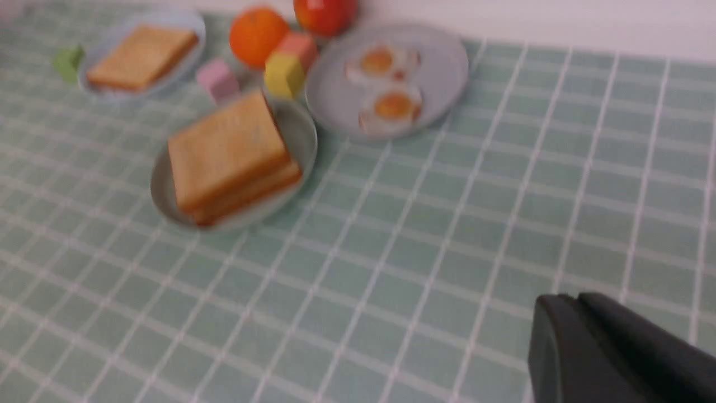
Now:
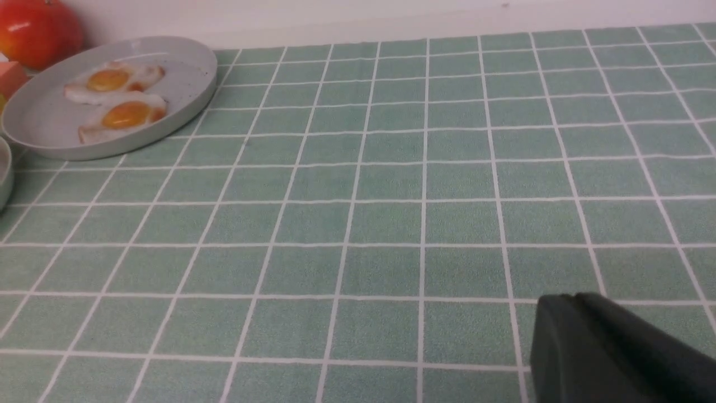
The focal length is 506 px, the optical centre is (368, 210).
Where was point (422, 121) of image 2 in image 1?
[644, 162]
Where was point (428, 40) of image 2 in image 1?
[668, 60]
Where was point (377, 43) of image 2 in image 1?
[615, 55]
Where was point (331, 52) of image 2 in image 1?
[569, 58]
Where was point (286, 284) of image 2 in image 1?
[508, 293]
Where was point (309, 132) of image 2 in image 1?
[539, 149]
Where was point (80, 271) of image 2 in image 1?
[364, 241]
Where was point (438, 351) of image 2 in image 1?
hidden
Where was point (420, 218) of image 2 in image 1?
[624, 263]
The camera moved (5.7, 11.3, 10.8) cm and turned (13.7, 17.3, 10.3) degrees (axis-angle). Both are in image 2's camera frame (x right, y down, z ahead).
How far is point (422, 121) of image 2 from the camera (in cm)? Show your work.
In image 1: (644, 162)
Lens distortion: small
With the camera's turn undone = (644, 162) rotated by (-13.7, -17.3, -10.3) degrees = (468, 252)
Disparity in y = 252 - 121 = 131 px
Pixels from centre = 252 - 210 = 42 px
Depth = (focal length × move down - pixels from centre × move ahead) / disparity = (506 × 11.3 - 42 × 10.8) / 131 = (5717.8 - 453.6) / 131 = 5264.2 / 131 = 40.2 cm
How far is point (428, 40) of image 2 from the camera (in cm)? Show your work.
In image 1: (668, 60)
Lens distortion: small
With the camera's turn undone = (668, 60) rotated by (-13.7, -17.3, -10.3) degrees = (464, 164)
Disparity in y = 164 - 40 = 124 px
Pixels from centre = 164 - 210 = -46 px
Depth = (focal length × move down - pixels from centre × move ahead) / disparity = (506 × 11.3 - (-46) × 10.8) / 124 = (5717.8 - (-496.8)) / 124 = 6214.6 / 124 = 50.1 cm
